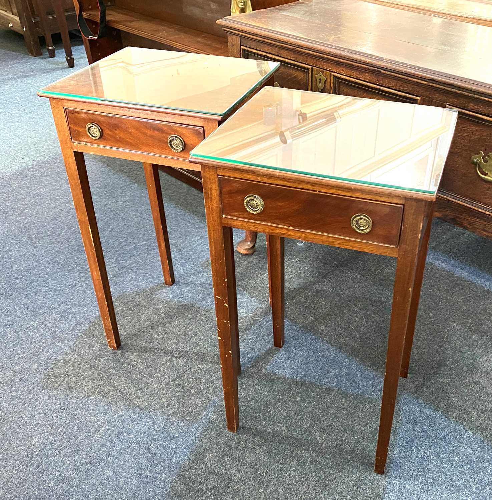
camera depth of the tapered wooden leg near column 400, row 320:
1.71 metres
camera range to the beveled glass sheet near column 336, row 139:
1.70 metres
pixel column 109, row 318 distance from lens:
2.31 metres
